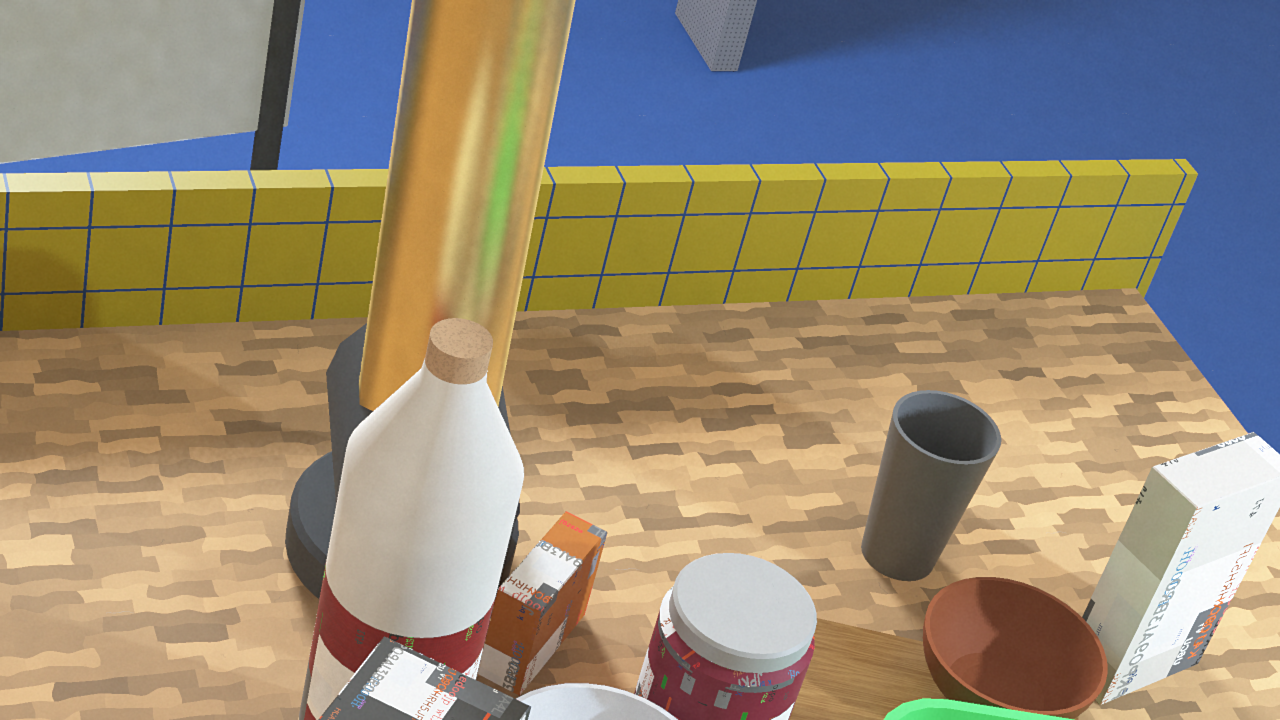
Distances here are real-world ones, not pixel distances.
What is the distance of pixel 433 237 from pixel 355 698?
0.957 feet

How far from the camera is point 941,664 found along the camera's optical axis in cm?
134.8

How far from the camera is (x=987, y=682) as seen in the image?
4.608 feet

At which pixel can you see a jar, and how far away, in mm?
[730,641], 1236 mm

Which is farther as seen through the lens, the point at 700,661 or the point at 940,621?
the point at 940,621

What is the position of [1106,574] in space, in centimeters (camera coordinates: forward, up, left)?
(138.9, -13.2, -28.6)

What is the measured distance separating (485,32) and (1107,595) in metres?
0.55

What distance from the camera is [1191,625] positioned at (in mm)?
1421

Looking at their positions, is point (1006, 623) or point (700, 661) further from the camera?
point (1006, 623)

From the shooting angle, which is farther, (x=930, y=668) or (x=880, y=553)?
(x=880, y=553)

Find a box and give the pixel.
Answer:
(1182, 560)

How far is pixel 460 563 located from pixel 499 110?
0.23m

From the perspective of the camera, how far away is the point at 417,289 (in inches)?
48.10

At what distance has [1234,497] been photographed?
1.34m

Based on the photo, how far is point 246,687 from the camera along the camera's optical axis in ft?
4.20

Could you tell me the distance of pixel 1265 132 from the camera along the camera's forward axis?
4.07m

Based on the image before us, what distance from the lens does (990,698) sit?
133.3 centimetres

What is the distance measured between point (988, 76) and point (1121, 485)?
2.50m

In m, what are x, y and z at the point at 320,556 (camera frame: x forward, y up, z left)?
(1.327, -0.115, 0.187)
